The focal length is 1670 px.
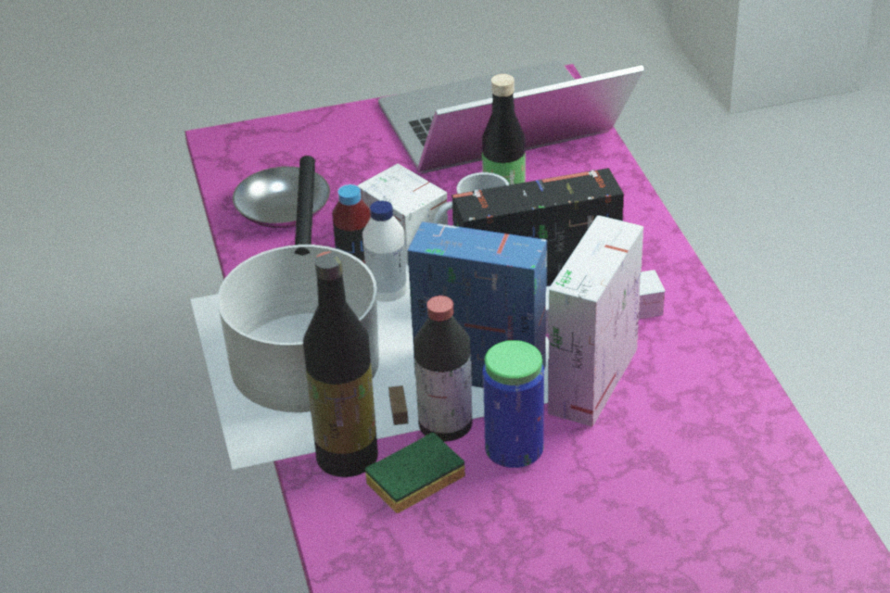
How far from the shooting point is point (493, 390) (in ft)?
6.351

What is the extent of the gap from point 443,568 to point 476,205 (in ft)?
1.659

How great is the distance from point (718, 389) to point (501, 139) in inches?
18.34

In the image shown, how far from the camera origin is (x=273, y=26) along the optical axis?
14.075 ft

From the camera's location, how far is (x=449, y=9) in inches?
170.35

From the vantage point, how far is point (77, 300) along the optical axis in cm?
343.8

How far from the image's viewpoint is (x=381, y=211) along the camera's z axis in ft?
7.186

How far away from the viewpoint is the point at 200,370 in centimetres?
325.6

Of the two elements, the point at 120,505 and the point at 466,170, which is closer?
the point at 466,170

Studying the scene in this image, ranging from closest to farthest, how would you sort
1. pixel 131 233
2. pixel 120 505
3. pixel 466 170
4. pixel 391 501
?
pixel 391 501, pixel 466 170, pixel 120 505, pixel 131 233

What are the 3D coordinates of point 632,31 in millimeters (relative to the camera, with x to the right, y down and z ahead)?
(472, -666, 4208)

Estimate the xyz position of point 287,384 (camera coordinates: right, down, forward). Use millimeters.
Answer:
(-194, 110, 2069)

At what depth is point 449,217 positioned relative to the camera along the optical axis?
94.96 inches

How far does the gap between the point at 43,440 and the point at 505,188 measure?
1310 mm

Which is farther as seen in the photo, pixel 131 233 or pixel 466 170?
pixel 131 233

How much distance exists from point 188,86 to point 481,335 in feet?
7.183

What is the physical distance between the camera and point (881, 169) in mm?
3707
